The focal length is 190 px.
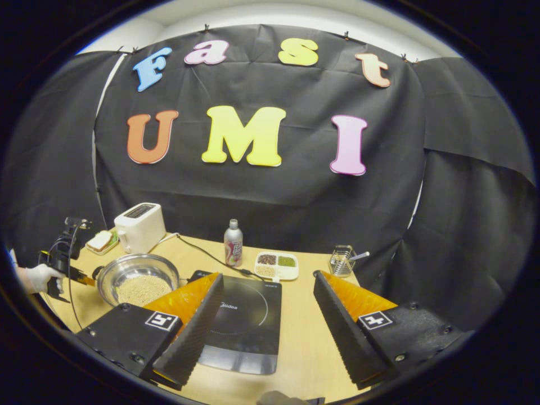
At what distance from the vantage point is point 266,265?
0.622 metres

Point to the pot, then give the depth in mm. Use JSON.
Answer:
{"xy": [138, 278], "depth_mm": 414}

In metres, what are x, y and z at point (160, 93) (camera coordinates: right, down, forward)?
(-0.564, -0.652, 0.636)

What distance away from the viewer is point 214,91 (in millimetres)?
666

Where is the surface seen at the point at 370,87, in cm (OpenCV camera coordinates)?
(50.4, -65.5, 61.5)

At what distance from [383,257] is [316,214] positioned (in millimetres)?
531

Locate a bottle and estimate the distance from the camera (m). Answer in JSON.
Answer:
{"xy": [233, 243], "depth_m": 0.578}

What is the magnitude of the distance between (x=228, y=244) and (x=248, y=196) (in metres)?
0.286

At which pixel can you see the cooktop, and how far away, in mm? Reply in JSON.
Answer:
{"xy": [242, 320], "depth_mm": 332}

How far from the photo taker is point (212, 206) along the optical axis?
0.809 m

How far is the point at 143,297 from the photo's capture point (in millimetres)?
353

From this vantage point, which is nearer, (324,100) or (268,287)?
(268,287)

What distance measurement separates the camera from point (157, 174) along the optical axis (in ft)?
2.511

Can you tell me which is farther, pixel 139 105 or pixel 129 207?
pixel 129 207

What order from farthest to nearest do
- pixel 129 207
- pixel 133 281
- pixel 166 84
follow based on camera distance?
pixel 129 207 > pixel 166 84 > pixel 133 281

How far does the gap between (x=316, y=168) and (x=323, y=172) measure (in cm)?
3.4

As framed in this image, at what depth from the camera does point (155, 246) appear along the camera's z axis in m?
0.654

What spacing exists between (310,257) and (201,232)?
0.536 meters

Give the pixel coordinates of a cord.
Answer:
[215,258]

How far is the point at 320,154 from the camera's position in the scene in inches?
28.63

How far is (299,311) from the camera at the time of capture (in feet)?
1.372

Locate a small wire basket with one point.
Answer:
(342, 260)
